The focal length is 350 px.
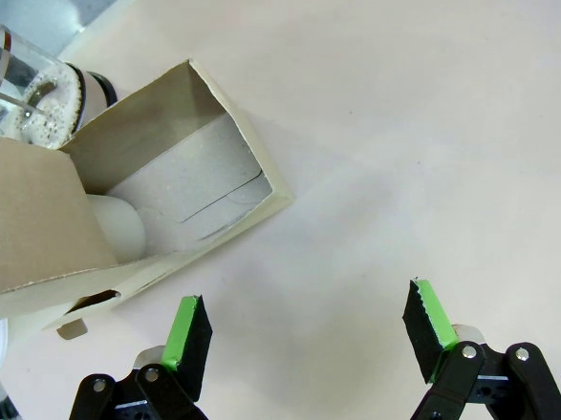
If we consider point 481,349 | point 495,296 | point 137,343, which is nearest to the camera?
point 481,349

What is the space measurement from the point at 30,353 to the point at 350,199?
357 millimetres

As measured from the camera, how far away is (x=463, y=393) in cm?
6.8

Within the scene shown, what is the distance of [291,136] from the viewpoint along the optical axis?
24.7 cm

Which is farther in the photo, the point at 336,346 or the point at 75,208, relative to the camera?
the point at 336,346

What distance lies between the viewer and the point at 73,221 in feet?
0.474

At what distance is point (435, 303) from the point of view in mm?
112

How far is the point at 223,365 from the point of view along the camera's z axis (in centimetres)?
24.3

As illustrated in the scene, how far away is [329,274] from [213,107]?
0.469ft

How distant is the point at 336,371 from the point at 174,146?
0.690 ft

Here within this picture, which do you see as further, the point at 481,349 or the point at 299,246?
the point at 299,246

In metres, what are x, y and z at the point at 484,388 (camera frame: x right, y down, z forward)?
(0.061, 0.054, 0.082)

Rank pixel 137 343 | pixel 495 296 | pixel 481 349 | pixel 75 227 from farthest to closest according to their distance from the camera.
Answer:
1. pixel 137 343
2. pixel 495 296
3. pixel 75 227
4. pixel 481 349

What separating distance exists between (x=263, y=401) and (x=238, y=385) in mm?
23

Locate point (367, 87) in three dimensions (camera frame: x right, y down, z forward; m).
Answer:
(0.064, -0.091, 0.241)

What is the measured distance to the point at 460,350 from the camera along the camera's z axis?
0.276 feet

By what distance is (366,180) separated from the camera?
237mm

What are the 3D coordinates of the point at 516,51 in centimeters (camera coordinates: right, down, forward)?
(19.8, -13.5, 22.2)

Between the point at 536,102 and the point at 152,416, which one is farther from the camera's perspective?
the point at 536,102

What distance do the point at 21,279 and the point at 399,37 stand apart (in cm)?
28.3

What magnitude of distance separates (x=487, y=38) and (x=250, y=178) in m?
0.229

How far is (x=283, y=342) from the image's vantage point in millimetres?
238

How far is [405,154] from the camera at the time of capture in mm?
233
